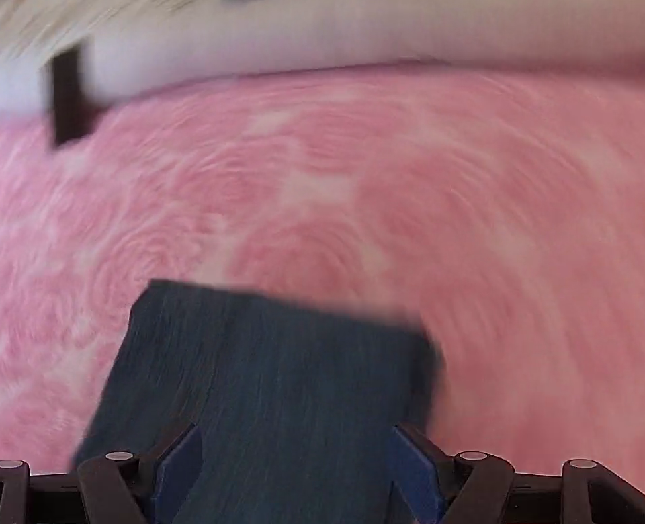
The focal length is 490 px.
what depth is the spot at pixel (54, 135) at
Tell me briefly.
65 centimeters from the camera.
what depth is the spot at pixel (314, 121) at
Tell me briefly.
54 centimeters from the camera.
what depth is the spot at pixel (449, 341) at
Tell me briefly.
33 centimeters from the camera.
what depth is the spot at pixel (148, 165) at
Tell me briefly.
55 centimeters from the camera.
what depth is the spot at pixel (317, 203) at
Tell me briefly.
45 centimeters from the camera.
